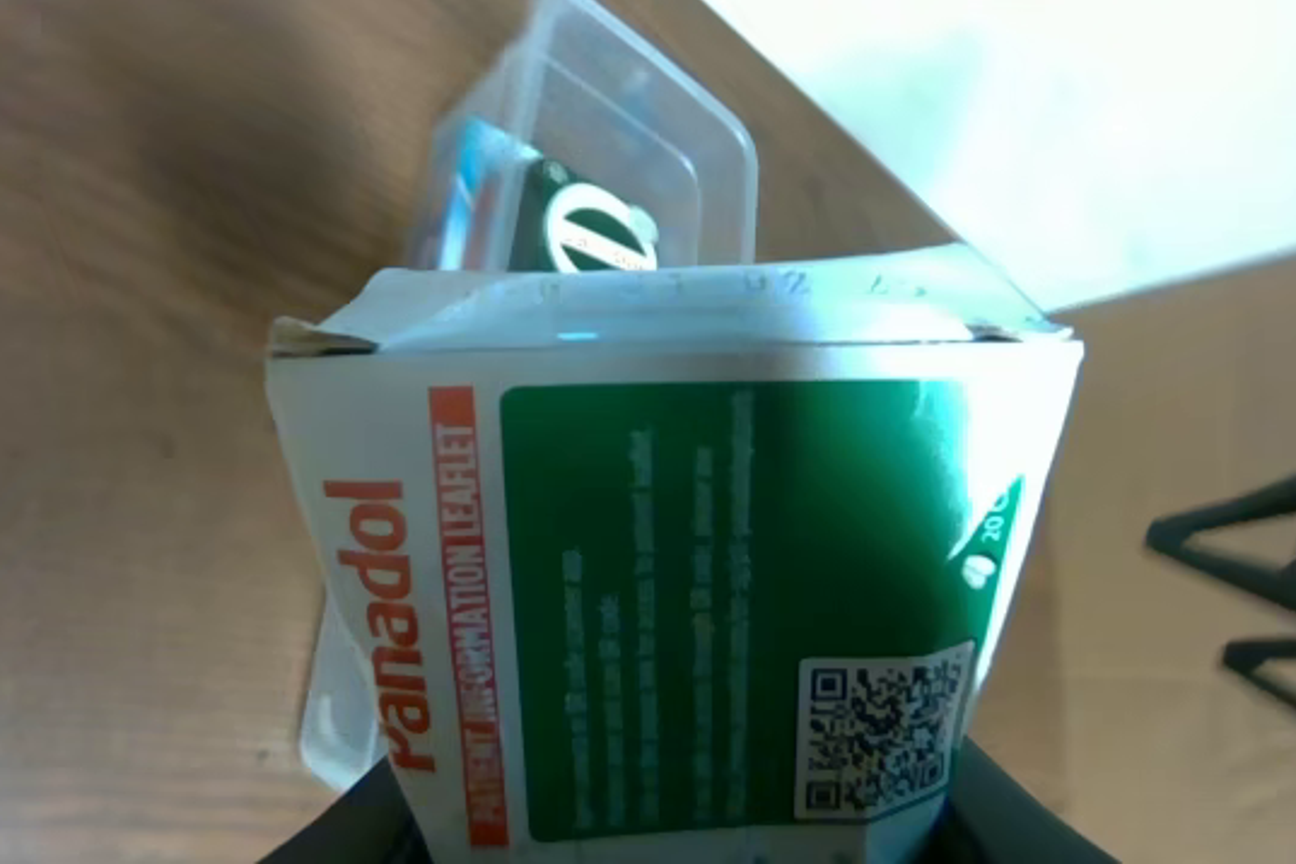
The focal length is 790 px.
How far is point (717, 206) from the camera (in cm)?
37.1
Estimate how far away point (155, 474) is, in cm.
26.9
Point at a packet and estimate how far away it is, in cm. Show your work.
Location: (672, 479)
Edges: (330, 579), (1024, 549)
Apparent span = √((1024 − 330)² + (579 − 549)²) = 695 px
True span ≈ 4.9 cm
Distance from the camera = focal length × true span / apparent span = 790 × 4.9 / 695 = 5.6 cm
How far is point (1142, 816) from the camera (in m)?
0.75
